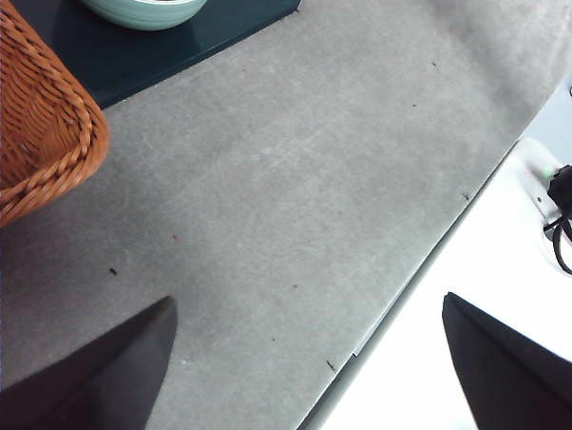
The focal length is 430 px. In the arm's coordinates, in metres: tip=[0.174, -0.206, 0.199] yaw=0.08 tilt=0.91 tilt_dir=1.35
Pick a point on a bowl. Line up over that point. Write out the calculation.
Bowl: pixel (142, 14)
Where the gripper would land: (211, 378)
Offset right in the picture ≈ -0.082 m
Offset up in the picture ≈ 0.228 m
Picture right, in the arm's axes = (cos(yaw), sin(yaw)) = (cos(0.08), sin(0.08)) = (0.997, 0.080)
Picture up, in the arm's axes = (-sin(yaw), cos(yaw)) = (-0.080, 0.997)
Move = offset right × picture right + offset up × picture up = -0.082 × (0.997, 0.080) + 0.228 × (-0.080, 0.997) = (-0.100, 0.221) m
Goal = tip + move = (0.174, -0.206) + (-0.100, 0.221) = (0.074, 0.015) m
Distance to move = √((-0.100)² + 0.221²) = 0.243 m
Lined up already (within 0.02 m)? 0.243 ≥ 0.02, so no
